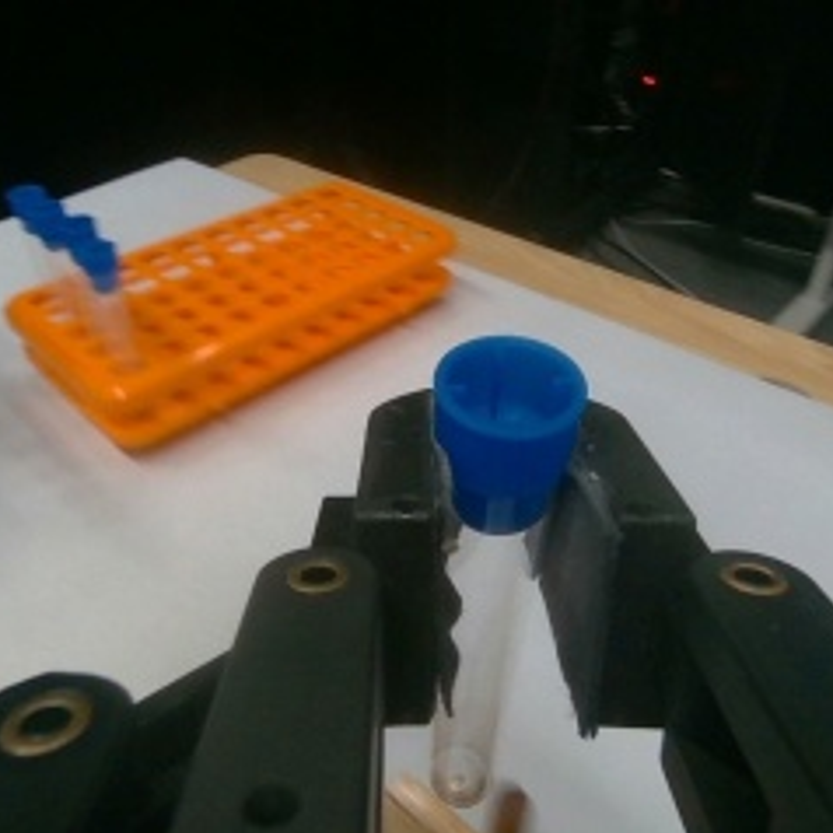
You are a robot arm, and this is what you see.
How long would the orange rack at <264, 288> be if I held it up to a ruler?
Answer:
approx. 24.3 cm
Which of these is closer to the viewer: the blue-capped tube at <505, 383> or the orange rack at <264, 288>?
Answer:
the blue-capped tube
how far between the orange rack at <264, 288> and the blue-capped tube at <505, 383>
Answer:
approx. 34.9 cm
